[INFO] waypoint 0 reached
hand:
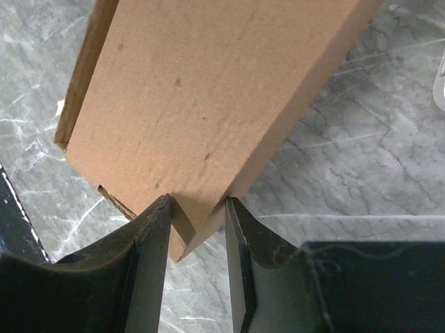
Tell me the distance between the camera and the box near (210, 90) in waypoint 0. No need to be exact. Roughly 125 millimetres from the viewpoint.
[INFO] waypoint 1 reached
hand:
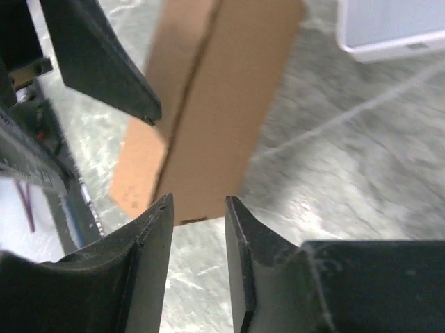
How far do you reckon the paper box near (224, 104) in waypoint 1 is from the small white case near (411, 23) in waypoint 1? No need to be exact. Around 114 millimetres, point to point.
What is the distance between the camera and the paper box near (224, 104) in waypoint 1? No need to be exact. Looks like 203 millimetres.
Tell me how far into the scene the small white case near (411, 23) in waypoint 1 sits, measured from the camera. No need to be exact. Somewhere near 164 millimetres.
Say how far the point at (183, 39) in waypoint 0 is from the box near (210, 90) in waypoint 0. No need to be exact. It's about 24 millimetres.
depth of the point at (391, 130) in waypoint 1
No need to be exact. That's 189 millimetres.
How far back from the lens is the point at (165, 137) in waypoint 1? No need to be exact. About 182 millimetres.
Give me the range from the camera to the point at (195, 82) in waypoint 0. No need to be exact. Roughly 127 millimetres from the viewpoint.
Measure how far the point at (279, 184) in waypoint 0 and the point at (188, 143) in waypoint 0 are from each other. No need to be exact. 66 millimetres or so.
